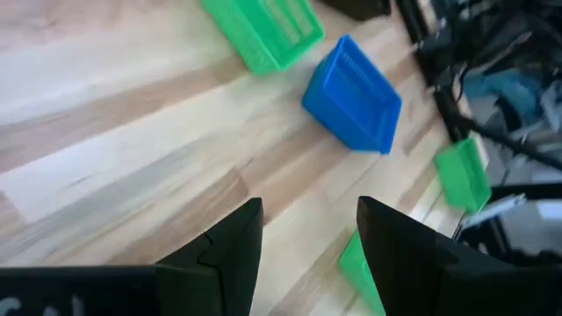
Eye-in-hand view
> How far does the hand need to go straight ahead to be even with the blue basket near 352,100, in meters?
roughly 0.384 m
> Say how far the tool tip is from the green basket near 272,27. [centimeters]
roughly 36.3 cm
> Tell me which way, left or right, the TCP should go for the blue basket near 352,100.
right
